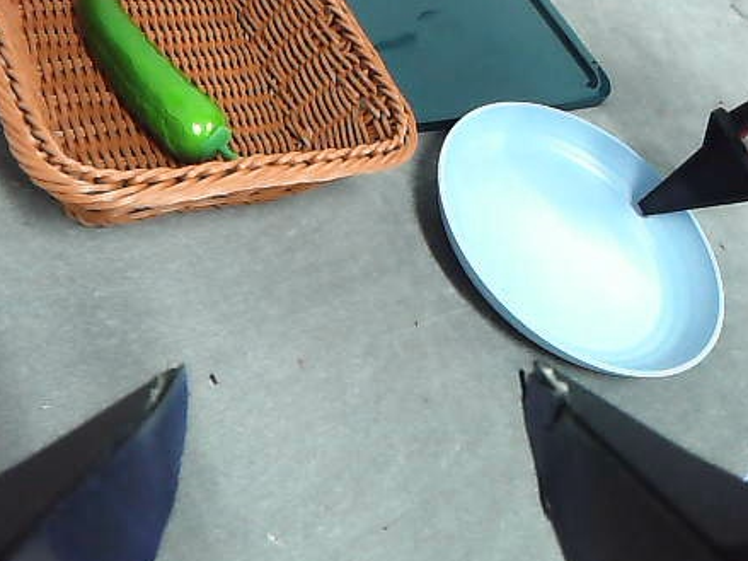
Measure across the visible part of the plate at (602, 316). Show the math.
True size ≈ 19.7 cm
Opposite edges: (469, 114), (685, 371)
Size in the image = √((685 − 469)² + (371 − 114)²) = 336 px
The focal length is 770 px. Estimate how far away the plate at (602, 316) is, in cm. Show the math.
Distance from the camera = focal length × true size ÷ size in the image = 770 × 19.7 ÷ 336 = 45.1 cm
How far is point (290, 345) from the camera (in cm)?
36.9
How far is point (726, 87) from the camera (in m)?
0.70
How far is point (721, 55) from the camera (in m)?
0.74
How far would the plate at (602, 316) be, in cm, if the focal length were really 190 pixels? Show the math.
Distance from the camera = focal length × true size ÷ size in the image = 190 × 19.7 ÷ 336 = 11.1 cm
